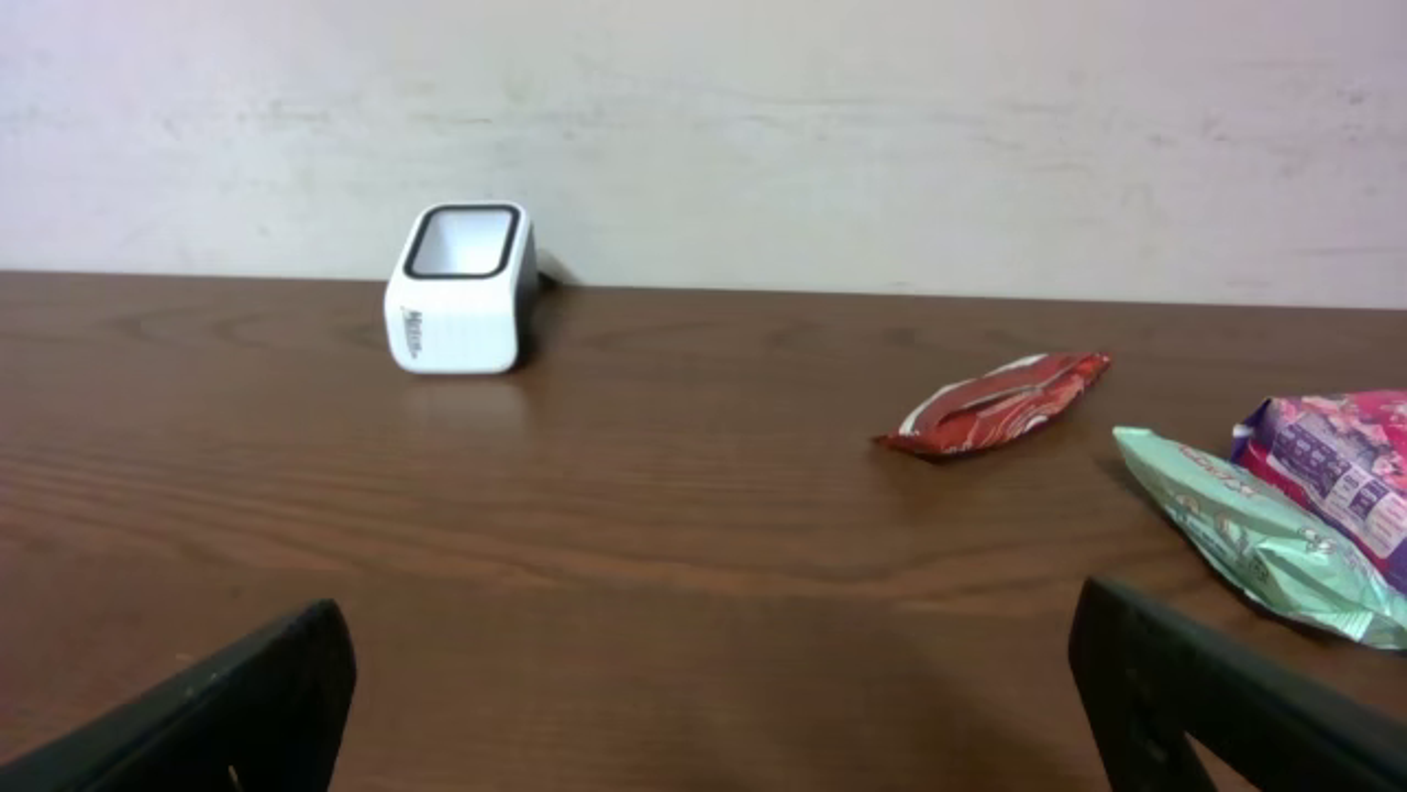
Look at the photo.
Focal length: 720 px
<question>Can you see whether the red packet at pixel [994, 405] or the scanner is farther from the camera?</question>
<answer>the scanner</answer>
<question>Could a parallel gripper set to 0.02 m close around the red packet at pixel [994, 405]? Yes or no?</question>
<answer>no</answer>
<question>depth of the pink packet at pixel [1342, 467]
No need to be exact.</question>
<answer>approximately 0.33 m</answer>
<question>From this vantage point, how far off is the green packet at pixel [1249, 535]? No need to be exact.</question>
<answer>approximately 0.29 m</answer>
